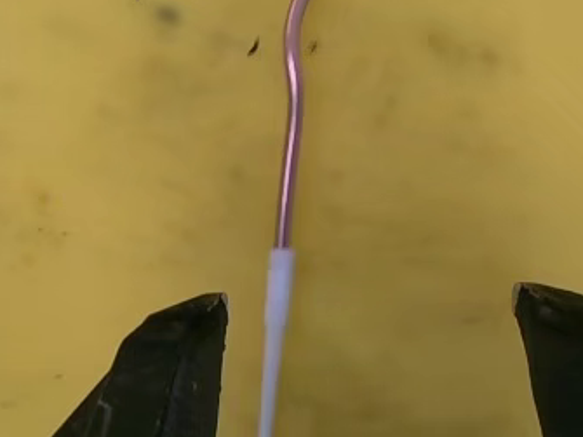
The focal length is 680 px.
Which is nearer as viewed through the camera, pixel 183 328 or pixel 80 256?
pixel 183 328

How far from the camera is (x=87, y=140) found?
5.12 inches

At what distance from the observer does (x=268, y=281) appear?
0.130 metres

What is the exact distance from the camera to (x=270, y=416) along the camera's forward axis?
129 mm

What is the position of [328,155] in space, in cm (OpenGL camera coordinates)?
(0.7, 1.2, -13.1)

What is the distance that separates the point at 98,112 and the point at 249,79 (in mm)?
29

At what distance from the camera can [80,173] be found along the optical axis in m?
0.130

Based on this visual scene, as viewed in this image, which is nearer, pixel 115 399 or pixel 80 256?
pixel 115 399

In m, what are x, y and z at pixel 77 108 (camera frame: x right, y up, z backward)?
(-0.040, 0.020, -0.130)

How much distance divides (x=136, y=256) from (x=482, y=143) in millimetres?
71

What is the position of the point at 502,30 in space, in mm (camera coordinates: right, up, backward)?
(42, 37, -136)

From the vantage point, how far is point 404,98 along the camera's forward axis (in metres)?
0.133

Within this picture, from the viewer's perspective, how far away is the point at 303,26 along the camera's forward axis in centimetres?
13.1

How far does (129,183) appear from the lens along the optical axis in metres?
0.130

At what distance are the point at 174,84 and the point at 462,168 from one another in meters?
0.058

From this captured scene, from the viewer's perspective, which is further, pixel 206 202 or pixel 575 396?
pixel 206 202

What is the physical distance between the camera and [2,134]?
0.129 m

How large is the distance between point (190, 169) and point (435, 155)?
4.8cm

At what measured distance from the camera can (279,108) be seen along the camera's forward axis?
132mm
